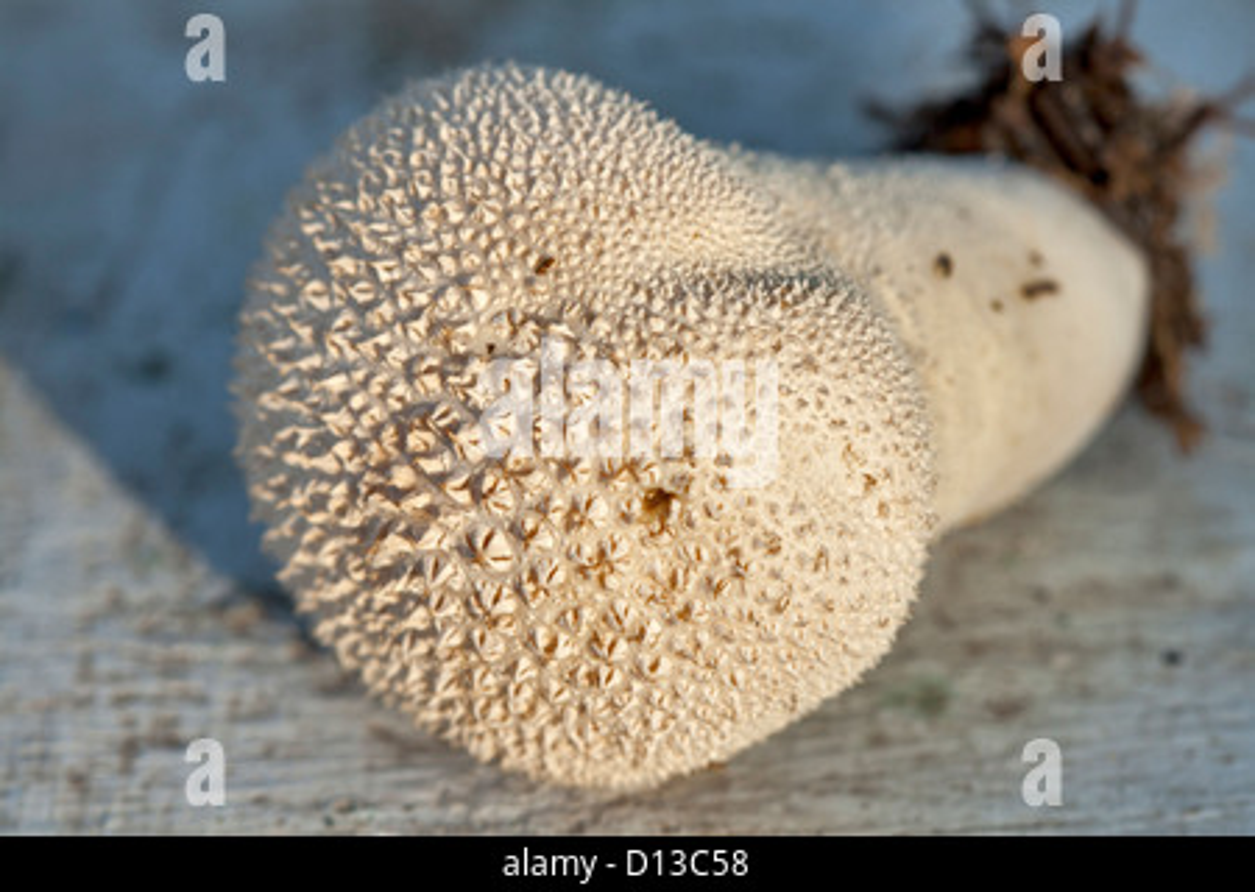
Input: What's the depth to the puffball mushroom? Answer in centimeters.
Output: Around 9.7 cm.
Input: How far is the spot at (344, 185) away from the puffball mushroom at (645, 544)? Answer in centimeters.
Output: 3.0 cm or so.
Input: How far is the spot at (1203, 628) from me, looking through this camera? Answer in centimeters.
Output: Approximately 13.0 cm.
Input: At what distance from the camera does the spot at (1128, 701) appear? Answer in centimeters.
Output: 12.4 cm from the camera.
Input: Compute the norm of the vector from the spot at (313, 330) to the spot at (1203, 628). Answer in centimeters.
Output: Close to 7.0 cm.
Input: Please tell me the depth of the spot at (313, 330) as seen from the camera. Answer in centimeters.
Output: The camera is 10.4 cm from the spot at (313, 330).
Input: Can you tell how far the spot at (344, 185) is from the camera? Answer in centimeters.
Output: It's 10.7 cm away.
